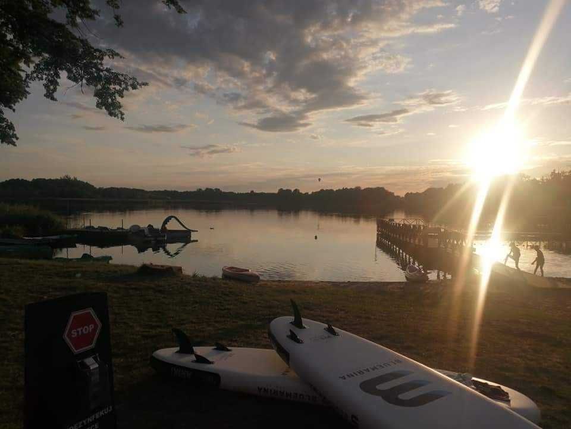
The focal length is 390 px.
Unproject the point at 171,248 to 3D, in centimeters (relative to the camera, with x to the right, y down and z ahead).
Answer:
(-1451, 428, 4947)

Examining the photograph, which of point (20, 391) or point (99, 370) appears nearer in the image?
point (99, 370)

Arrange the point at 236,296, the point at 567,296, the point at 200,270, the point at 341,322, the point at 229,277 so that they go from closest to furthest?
the point at 341,322 → the point at 236,296 → the point at 567,296 → the point at 229,277 → the point at 200,270

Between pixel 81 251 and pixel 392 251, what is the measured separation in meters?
37.4

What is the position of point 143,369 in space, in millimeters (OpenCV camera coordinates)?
(-2030, 2218, 5559)

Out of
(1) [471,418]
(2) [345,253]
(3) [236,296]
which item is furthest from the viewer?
(2) [345,253]

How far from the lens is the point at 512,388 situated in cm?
517

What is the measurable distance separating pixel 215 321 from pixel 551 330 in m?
7.52

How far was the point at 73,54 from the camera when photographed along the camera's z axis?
9.11 meters

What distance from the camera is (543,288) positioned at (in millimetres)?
18125

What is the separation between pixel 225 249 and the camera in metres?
46.1

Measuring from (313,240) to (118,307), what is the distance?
48.6 metres

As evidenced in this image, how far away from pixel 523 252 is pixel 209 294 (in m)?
45.1

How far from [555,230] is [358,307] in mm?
76399

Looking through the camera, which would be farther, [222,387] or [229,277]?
[229,277]

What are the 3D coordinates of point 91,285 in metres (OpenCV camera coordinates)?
(-5.38, 1.98, 10.80)

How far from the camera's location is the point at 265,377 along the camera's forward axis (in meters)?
4.88

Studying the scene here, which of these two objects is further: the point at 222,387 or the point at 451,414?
the point at 222,387

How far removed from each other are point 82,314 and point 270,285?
1245cm

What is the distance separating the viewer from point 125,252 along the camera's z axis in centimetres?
4375

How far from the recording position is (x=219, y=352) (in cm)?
570

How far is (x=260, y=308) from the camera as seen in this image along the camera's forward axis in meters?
9.56

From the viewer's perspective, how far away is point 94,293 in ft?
9.20
